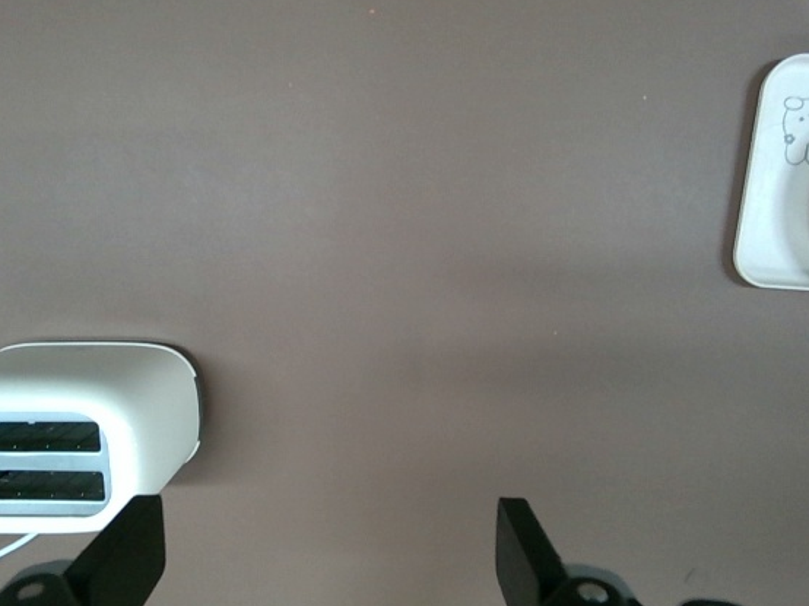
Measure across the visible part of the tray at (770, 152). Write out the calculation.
Actual size: about 21.7 cm
Opposite edges: (780, 62), (780, 288)
Size in pixels = 288 - 62 = 226 px
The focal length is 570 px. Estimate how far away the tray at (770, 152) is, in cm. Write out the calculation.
Distance = focal length * actual size / size in pixels = 570 * 21.7 / 226 = 54.7 cm
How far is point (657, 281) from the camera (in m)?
0.572
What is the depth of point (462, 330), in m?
0.584
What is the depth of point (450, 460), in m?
0.606
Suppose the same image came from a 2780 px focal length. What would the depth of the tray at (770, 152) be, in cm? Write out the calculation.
Distance = focal length * actual size / size in pixels = 2780 * 21.7 / 226 = 266.9 cm
